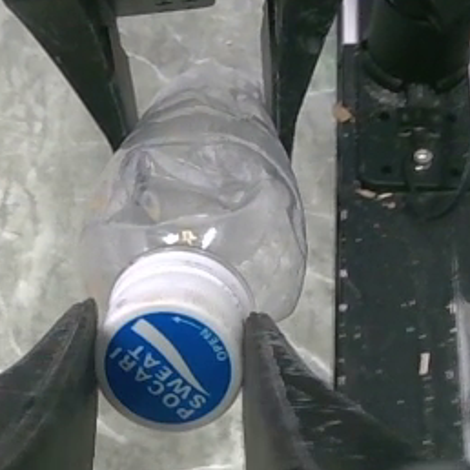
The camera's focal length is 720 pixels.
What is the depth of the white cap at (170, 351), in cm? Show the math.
Actual size ≈ 3.6 cm
Opposite edges: (159, 429), (186, 249)
Size in the image = √((186 - 159)² + (429 - 249)²) = 182 px
Distance from the camera = focal length × actual size / size in the image = 720 × 3.6 / 182 = 14.2 cm
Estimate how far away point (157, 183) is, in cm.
17.9
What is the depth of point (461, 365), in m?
0.366
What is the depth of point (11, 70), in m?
0.496
